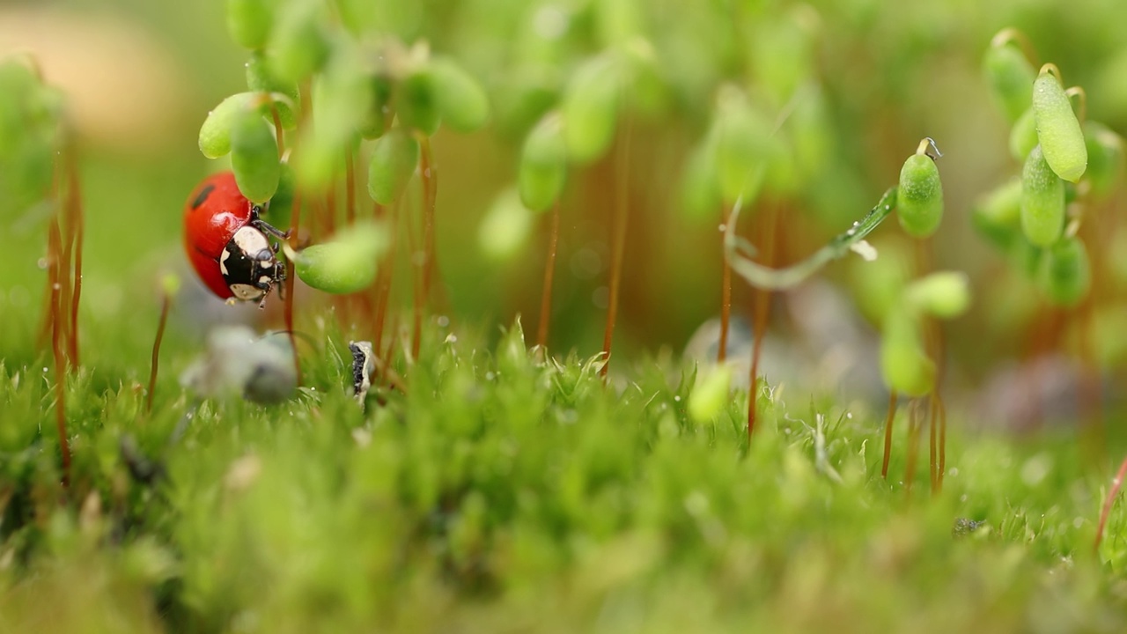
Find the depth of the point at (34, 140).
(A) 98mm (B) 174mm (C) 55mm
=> C
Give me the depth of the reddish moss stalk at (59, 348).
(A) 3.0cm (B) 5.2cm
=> B
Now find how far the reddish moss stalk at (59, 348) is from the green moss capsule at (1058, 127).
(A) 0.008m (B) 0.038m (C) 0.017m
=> B
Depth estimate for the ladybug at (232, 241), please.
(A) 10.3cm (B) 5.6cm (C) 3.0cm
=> B
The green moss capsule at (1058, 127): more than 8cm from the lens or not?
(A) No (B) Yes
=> A
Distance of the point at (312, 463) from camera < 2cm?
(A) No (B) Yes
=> A
